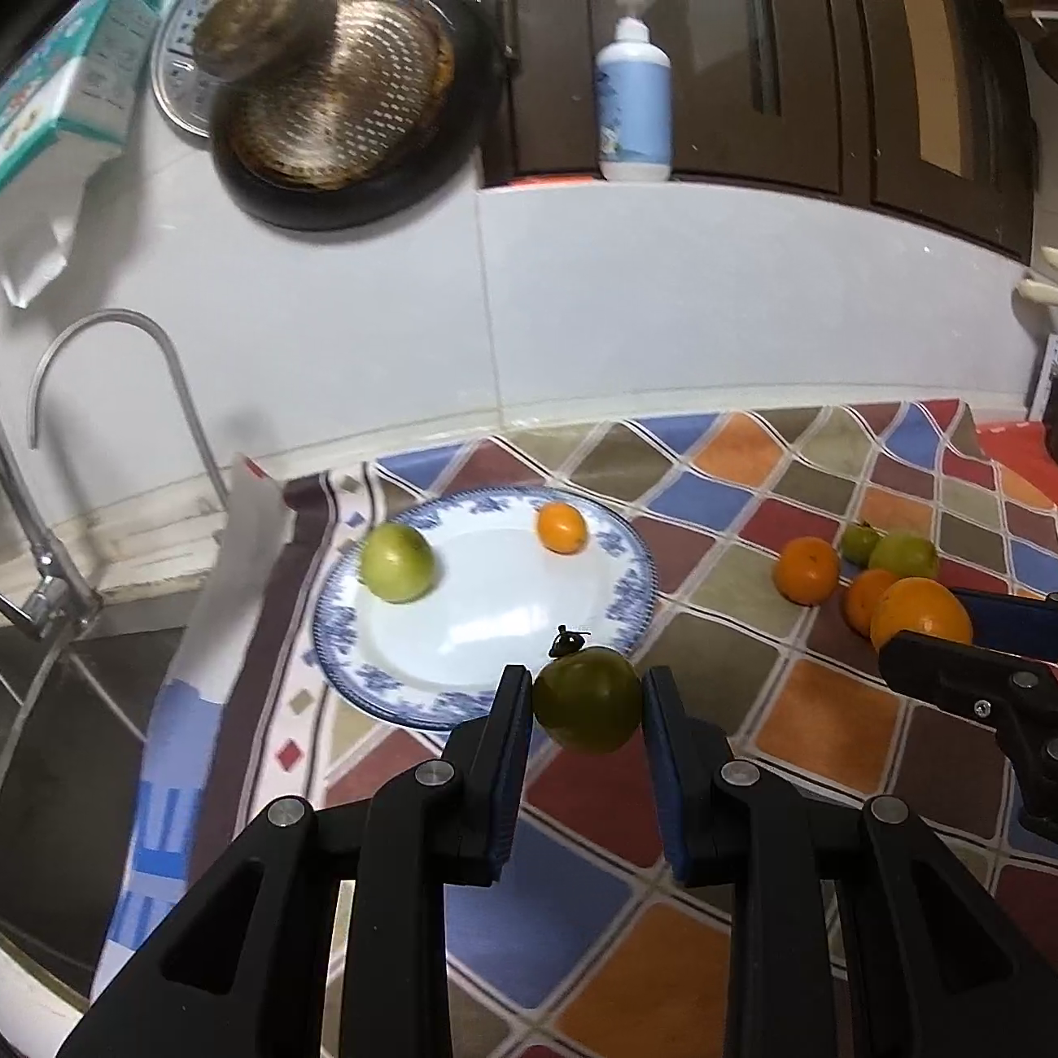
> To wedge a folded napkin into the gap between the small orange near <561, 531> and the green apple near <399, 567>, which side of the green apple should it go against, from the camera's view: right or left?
right
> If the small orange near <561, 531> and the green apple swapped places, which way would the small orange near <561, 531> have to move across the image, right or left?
left
